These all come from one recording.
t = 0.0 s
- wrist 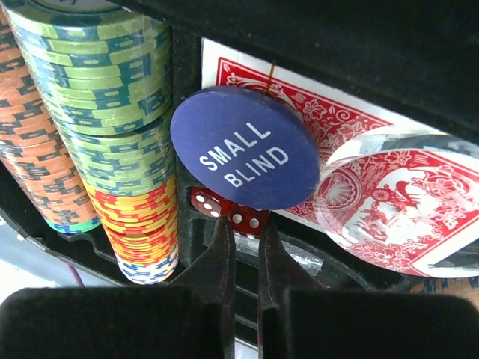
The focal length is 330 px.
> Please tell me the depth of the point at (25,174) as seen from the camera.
14.4 cm
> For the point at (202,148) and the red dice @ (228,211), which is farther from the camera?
the red dice @ (228,211)
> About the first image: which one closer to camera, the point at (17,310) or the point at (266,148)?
the point at (17,310)
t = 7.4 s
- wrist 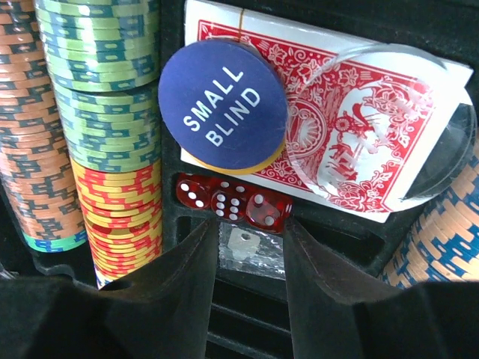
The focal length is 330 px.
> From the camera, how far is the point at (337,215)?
14.2 cm
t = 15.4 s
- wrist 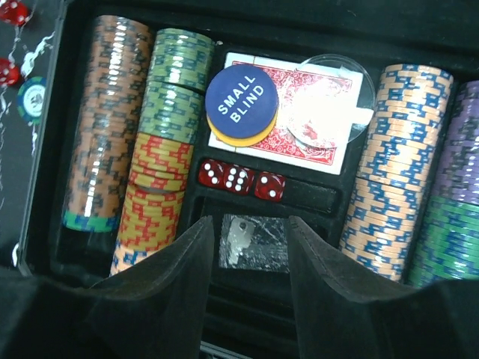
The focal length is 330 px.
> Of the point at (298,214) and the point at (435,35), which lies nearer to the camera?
the point at (435,35)
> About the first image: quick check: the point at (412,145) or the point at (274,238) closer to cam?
the point at (412,145)
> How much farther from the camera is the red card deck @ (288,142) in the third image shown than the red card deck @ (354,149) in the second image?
10.0 cm
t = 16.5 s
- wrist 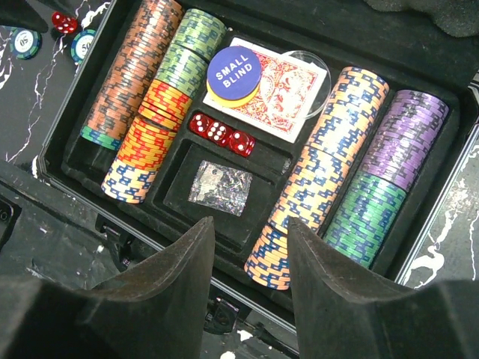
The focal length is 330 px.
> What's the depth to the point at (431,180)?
22.6 cm
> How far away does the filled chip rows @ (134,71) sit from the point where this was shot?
29.3 cm
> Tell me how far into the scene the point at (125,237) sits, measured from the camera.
28.0 cm
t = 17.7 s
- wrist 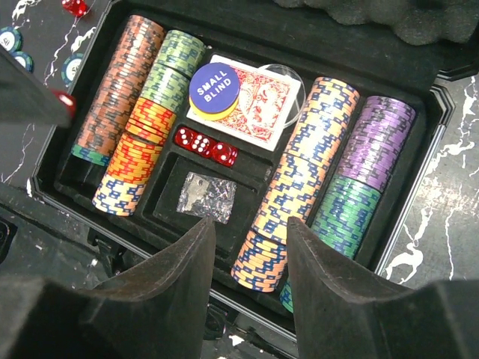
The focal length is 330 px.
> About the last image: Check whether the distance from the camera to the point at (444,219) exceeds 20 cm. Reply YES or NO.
YES
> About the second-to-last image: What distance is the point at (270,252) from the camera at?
24.3 cm
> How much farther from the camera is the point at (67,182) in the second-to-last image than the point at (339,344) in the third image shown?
23.8 cm
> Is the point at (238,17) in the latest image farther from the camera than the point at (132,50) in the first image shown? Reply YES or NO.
YES
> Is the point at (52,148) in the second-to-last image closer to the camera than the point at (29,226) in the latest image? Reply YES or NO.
YES
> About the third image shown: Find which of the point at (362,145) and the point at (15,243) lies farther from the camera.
the point at (15,243)
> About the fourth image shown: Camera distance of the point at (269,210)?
26.7 cm
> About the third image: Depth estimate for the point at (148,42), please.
22.5 cm
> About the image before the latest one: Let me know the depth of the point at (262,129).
27.9 cm
